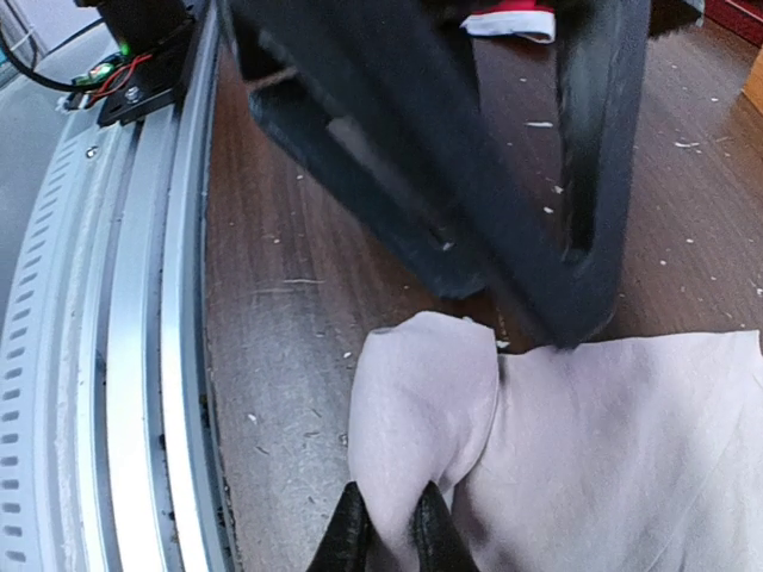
<question>As the gripper's camera sees it, which way, up or down, to aim at the cloth at pixel (610, 455)?
A. down
B. up</question>
<answer>B</answer>
<question>Let me know the depth of the cloth at pixel (610, 455).
A. 5.0 inches
B. 3.5 inches
C. 2.4 inches</question>
<answer>B</answer>
<question>Operator question: is the cloth at pixel (610, 455) to the gripper's left in this view?
A. Yes
B. No</question>
<answer>B</answer>
